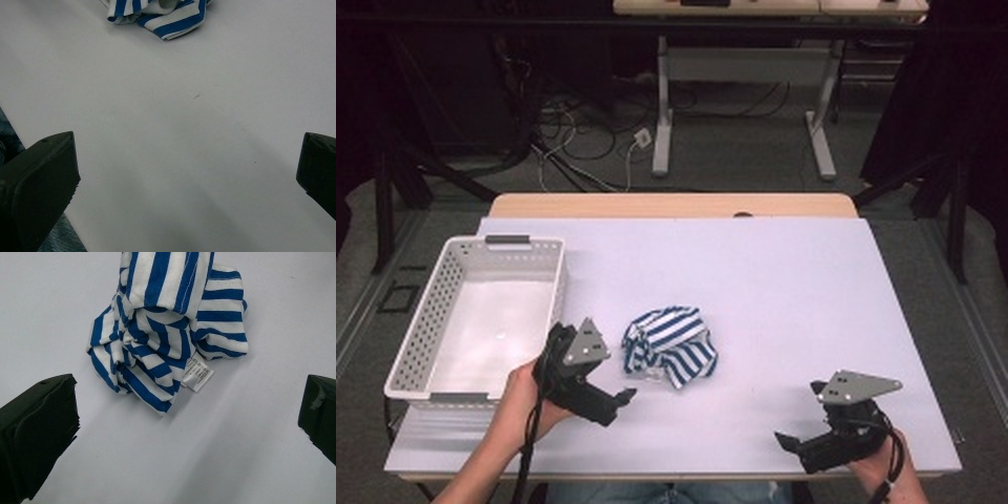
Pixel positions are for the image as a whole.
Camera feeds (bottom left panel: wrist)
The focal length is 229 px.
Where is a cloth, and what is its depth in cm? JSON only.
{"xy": [164, 331], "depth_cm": 15.7}
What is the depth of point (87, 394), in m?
0.208
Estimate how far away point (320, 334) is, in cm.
20.9
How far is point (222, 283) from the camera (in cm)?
20.1
